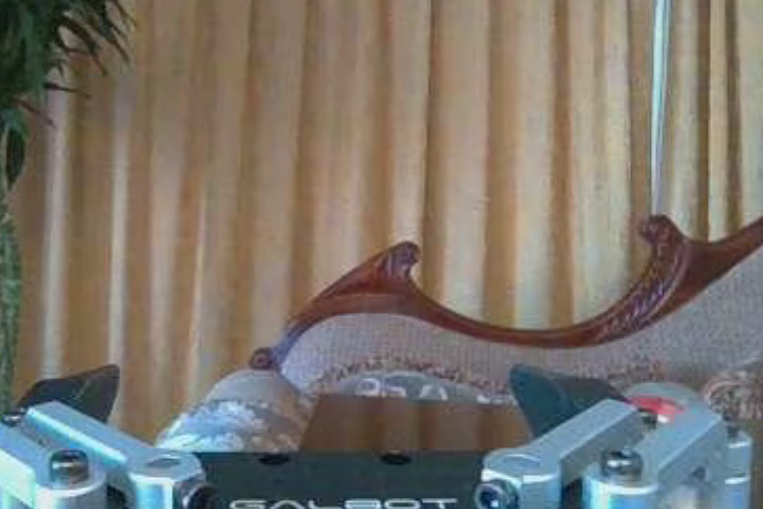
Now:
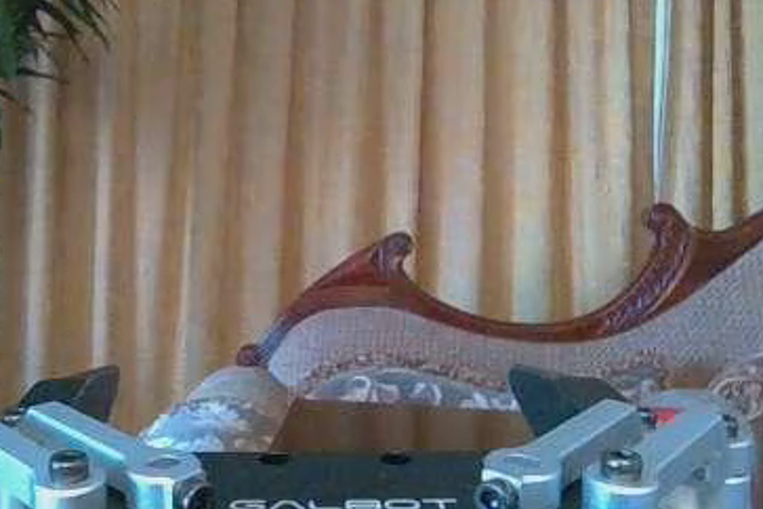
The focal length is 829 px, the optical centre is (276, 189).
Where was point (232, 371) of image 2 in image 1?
[245, 373]
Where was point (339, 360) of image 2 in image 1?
[349, 363]
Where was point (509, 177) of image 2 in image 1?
[512, 189]
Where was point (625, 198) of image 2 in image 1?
[623, 210]
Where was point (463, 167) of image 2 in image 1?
[468, 178]
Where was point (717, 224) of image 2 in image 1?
[712, 234]
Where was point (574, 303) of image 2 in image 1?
[575, 310]
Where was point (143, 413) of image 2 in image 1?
[160, 413]
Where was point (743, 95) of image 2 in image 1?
[738, 111]
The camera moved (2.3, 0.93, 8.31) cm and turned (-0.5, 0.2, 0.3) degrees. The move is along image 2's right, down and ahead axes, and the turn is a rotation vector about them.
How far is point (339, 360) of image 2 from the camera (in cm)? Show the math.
Match in image 1: (349, 363)
Lens distortion: small
With the camera's turn undone = (349, 363) rotated by (0.5, -0.2, -0.3) degrees = (347, 355)
Parallax in x = 347 - 339 = 8 px, too small to triangulate
Depth ≈ 159.2 cm
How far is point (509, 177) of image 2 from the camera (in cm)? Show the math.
Match in image 1: (512, 189)
Lens distortion: small
With the camera's turn undone = (512, 189) rotated by (0.5, -0.2, -0.3) degrees = (509, 181)
Parallax in y = 181 - 177 = 4 px, too small to triangulate
Depth ≈ 225.8 cm
